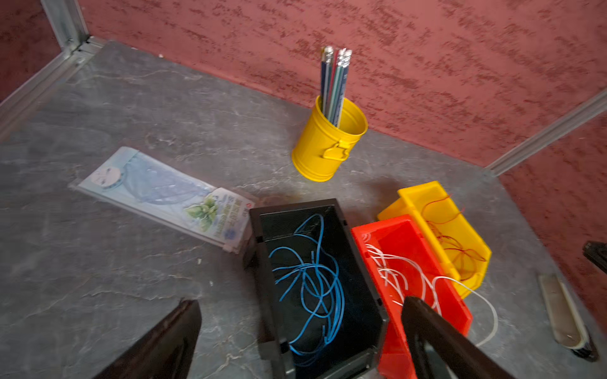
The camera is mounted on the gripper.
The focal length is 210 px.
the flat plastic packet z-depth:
11 in
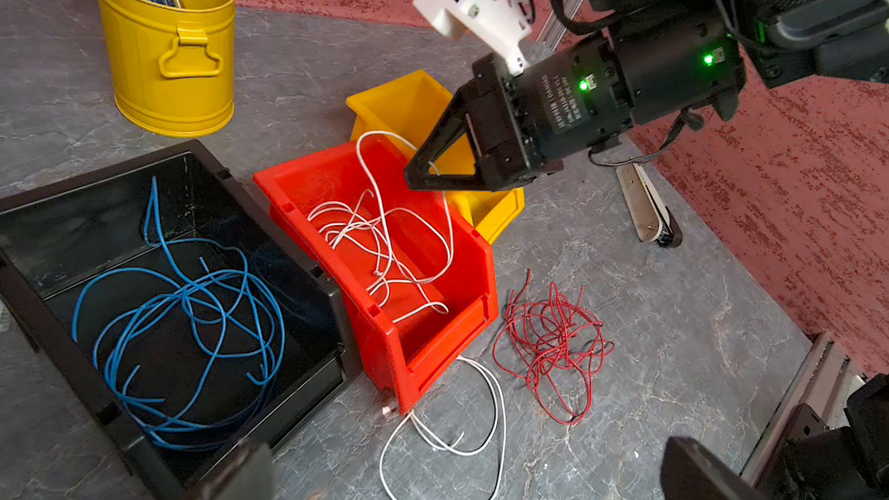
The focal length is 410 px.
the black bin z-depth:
9 in
